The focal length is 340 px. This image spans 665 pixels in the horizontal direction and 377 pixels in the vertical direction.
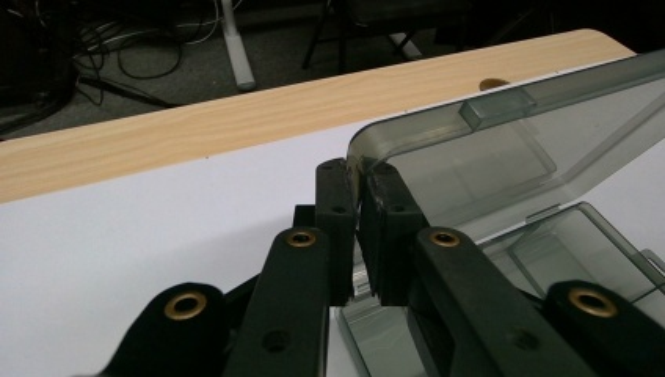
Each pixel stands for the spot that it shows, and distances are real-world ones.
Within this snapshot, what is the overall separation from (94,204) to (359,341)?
0.224 meters

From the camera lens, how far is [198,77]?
134.6 centimetres

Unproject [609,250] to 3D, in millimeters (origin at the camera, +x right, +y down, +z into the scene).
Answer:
(192, 43, 235)

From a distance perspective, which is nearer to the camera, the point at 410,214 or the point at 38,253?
the point at 410,214

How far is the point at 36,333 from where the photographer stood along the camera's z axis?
20.6cm

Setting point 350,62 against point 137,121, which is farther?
point 350,62

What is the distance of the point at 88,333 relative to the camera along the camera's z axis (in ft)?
0.683

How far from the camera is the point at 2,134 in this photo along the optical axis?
3.570 feet

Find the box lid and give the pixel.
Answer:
(502,157)

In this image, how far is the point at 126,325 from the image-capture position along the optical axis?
0.213m

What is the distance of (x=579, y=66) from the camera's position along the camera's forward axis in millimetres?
455

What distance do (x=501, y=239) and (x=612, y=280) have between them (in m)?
0.088

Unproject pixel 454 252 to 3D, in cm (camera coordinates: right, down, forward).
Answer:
(2.5, 1.3, 6.9)

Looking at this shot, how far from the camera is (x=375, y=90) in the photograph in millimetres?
400

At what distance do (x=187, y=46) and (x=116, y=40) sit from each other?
0.986 feet

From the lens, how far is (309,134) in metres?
0.322

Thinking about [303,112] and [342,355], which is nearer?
[342,355]

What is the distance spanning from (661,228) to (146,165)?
450mm
